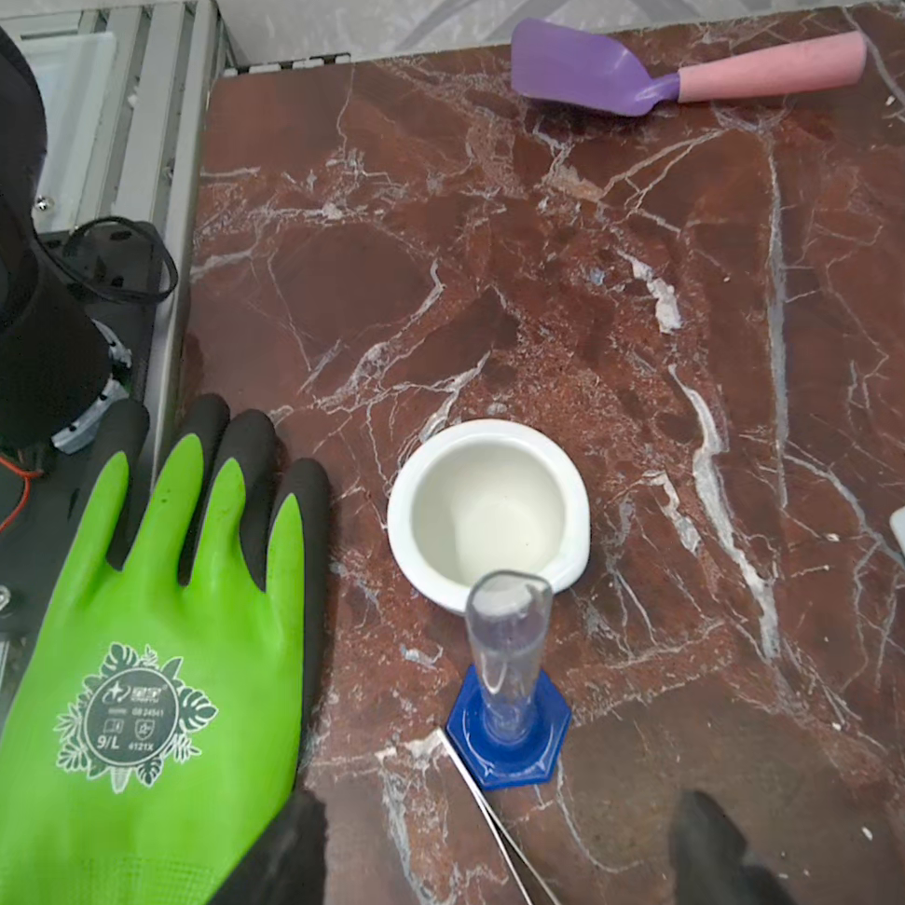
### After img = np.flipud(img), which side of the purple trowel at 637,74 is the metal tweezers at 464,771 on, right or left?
left

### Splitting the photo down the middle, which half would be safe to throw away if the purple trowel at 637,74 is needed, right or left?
left

